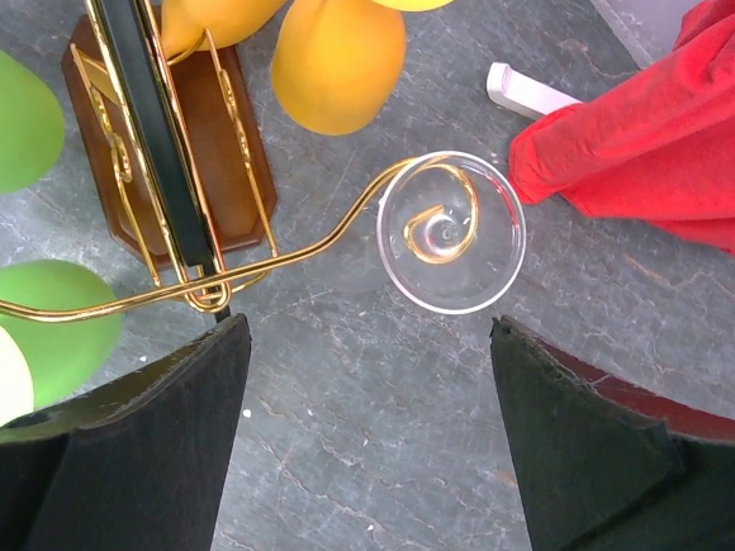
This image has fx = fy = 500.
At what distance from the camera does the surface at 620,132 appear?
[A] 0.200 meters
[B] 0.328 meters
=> [B] 0.328 meters
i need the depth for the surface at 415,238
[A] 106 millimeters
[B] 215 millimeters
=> [B] 215 millimeters
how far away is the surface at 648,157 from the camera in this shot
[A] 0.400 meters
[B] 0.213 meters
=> [A] 0.400 meters
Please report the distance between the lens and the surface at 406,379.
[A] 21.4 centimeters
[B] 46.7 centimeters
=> [B] 46.7 centimeters
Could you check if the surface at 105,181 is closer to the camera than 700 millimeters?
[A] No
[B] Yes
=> [B] Yes
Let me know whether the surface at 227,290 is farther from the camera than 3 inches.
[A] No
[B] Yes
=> [B] Yes
